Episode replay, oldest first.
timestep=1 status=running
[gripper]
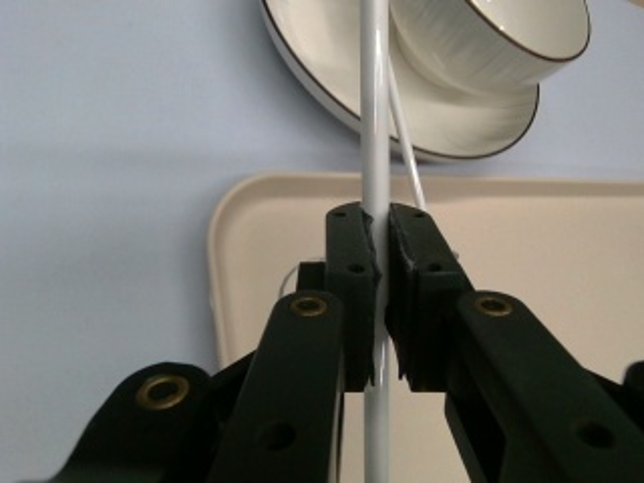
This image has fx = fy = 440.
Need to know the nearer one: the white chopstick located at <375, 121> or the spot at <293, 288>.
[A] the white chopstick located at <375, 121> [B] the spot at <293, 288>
A
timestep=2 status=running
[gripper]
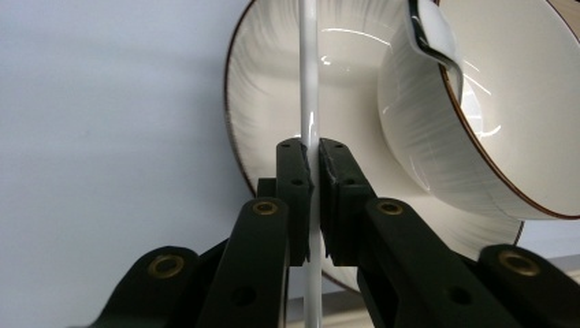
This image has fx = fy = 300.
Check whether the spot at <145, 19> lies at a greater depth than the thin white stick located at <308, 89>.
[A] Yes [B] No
A
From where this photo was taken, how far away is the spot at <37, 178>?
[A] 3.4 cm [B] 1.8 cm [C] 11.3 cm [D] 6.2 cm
C
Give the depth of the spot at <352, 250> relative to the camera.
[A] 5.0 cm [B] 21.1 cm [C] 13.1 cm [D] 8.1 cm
D
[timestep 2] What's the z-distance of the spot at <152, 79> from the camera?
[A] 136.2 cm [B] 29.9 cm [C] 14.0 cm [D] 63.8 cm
C
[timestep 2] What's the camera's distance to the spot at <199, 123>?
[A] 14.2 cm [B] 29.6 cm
A
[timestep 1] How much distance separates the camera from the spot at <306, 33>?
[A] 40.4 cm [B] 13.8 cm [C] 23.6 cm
C
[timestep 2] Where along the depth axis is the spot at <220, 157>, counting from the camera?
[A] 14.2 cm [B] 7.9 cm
A
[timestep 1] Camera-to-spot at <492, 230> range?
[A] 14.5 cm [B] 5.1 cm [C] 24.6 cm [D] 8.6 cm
C
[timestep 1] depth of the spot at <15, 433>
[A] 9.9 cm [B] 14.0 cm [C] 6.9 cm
B
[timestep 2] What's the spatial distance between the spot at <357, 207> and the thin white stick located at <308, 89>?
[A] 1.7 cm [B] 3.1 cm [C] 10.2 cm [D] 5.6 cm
D
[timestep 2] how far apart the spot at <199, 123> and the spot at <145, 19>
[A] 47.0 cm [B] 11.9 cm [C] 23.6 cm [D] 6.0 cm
D
